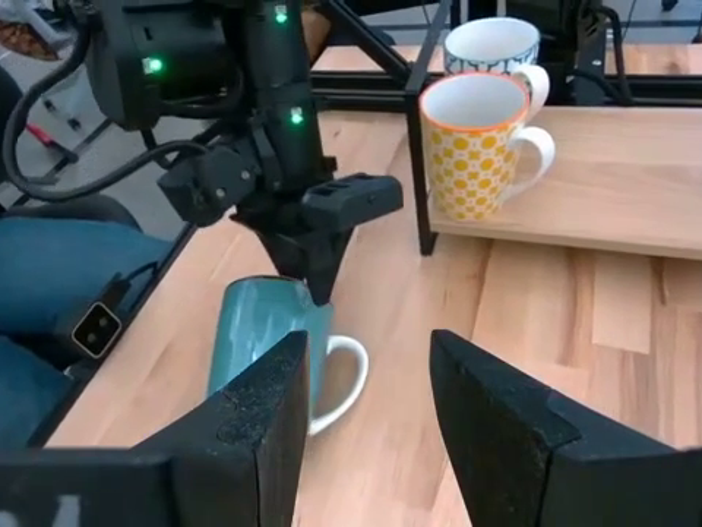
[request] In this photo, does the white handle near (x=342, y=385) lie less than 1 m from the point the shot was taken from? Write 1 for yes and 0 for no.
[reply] 1
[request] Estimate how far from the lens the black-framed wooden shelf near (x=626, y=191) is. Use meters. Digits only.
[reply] 0.434
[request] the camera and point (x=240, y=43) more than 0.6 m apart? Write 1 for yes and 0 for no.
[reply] 0
